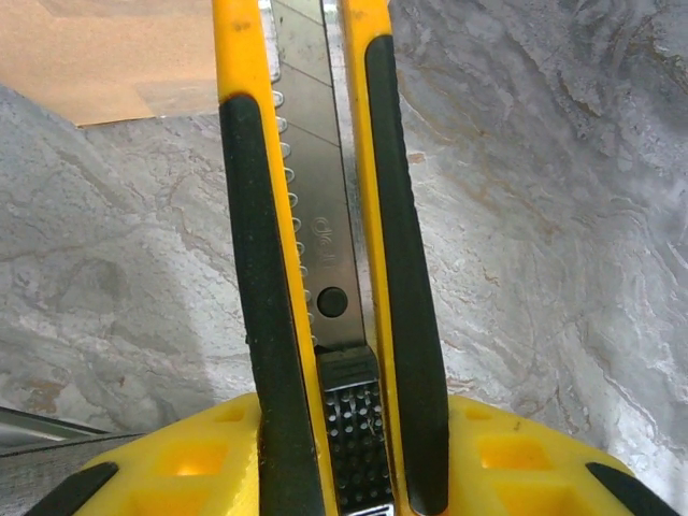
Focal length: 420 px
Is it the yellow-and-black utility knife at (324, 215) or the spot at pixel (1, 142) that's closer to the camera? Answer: yellow-and-black utility knife at (324, 215)
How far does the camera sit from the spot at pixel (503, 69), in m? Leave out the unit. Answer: 0.250
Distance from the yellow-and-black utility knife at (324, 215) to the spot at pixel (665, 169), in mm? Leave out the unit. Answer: 296
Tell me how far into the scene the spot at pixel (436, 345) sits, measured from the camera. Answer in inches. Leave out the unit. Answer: 3.0
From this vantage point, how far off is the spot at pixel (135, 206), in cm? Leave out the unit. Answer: 21.8
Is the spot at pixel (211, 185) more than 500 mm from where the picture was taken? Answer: no
